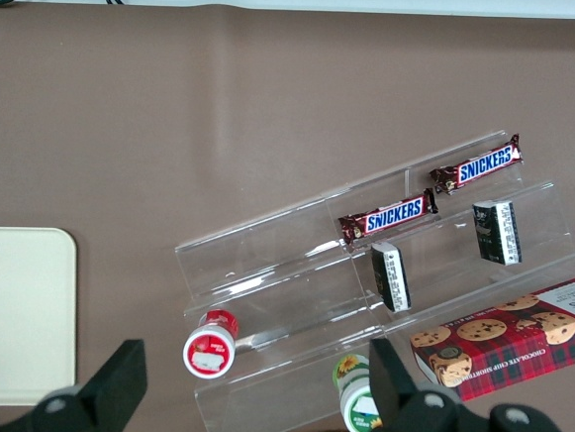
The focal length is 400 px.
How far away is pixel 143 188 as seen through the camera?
0.57 metres

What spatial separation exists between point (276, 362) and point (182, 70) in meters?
0.45

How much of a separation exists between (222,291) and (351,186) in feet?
0.81

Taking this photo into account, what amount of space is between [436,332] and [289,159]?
30.3 centimetres

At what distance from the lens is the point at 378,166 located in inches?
23.26

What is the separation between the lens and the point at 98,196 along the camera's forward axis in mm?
572

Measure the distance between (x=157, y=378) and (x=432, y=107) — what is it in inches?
22.76

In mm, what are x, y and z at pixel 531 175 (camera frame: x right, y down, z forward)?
(373, -61, 603)

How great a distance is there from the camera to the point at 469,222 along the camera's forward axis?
590 mm

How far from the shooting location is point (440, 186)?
549mm

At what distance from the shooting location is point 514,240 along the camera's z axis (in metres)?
0.46

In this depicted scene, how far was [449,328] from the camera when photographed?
445 mm

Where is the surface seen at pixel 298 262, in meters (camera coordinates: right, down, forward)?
(0.016, 0.068, 0.587)

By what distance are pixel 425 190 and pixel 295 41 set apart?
288 mm

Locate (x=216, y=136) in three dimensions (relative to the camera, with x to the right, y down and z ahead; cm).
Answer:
(-10.5, -11.8, 57.6)

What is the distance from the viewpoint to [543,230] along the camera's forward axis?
1.947 ft

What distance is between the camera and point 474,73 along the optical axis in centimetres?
59.5

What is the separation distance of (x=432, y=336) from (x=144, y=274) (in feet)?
1.31
